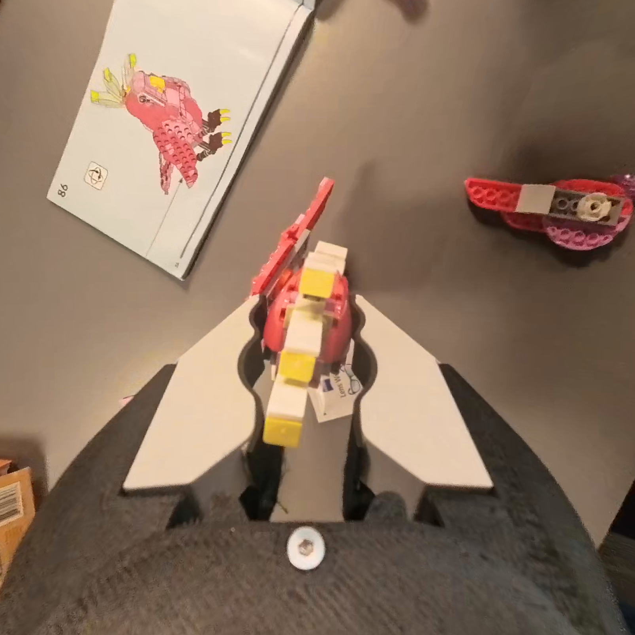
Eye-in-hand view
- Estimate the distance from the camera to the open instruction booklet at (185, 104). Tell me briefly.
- Somewhere near 22.6 cm.
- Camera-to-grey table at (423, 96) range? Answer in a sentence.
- The camera is 21.2 cm from the grey table at (423, 96).
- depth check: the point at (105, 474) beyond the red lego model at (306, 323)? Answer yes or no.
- No.
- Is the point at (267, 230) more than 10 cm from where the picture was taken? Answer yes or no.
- Yes.
